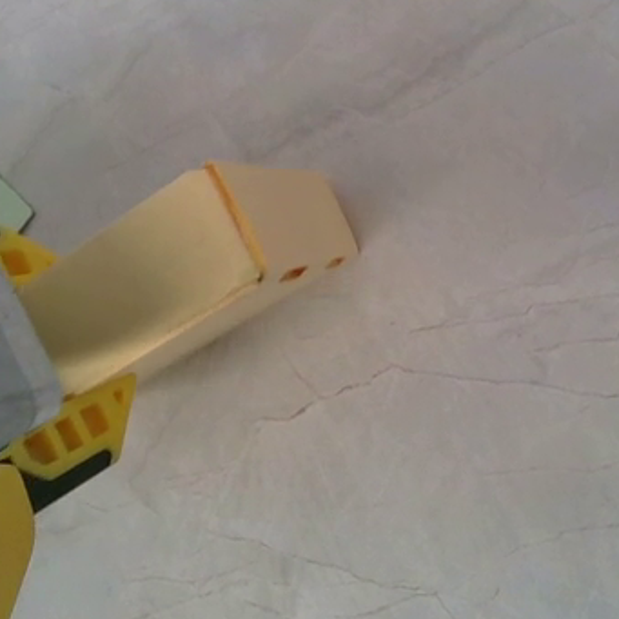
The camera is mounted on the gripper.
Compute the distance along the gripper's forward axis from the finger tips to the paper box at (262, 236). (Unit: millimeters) 136
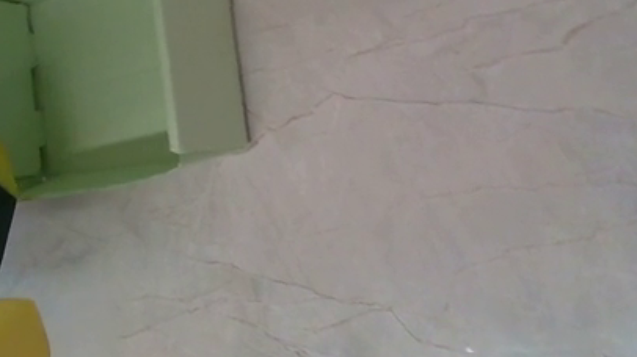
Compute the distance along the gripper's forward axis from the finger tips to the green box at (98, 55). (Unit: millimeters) 228
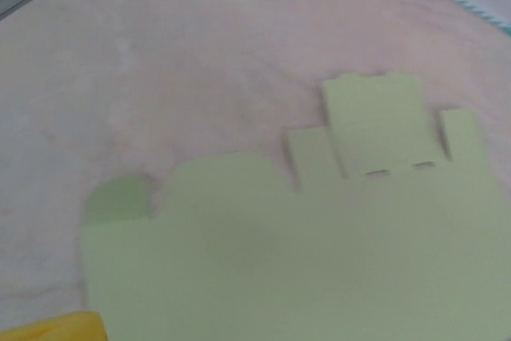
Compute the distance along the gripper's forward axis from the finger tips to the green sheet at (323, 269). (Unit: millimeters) 160
